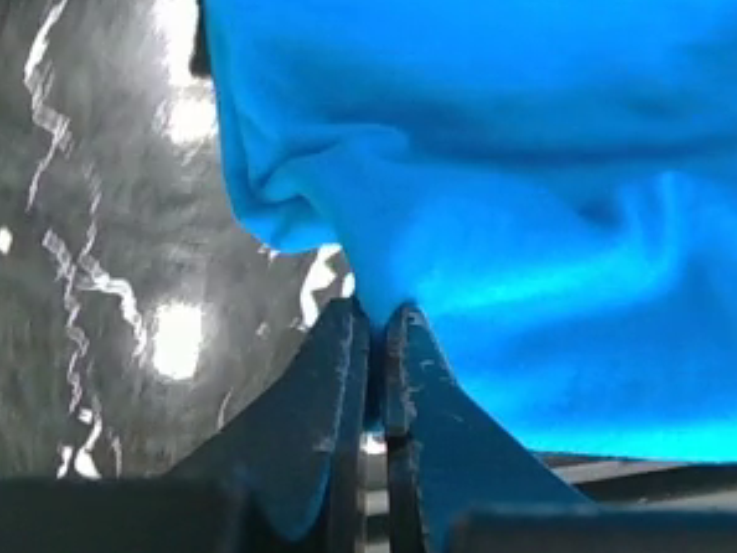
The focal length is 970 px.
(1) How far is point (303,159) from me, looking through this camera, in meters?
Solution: About 0.175 meters.
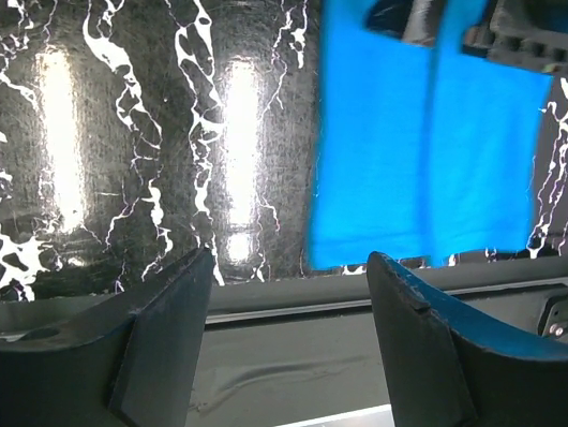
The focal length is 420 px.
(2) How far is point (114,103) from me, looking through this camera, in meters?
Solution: About 0.277 meters.
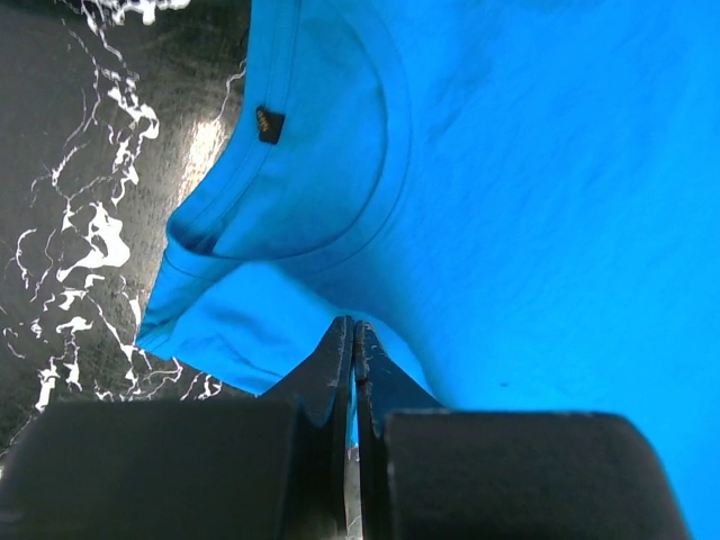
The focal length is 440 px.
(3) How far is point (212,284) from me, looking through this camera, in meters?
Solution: About 0.267 meters.
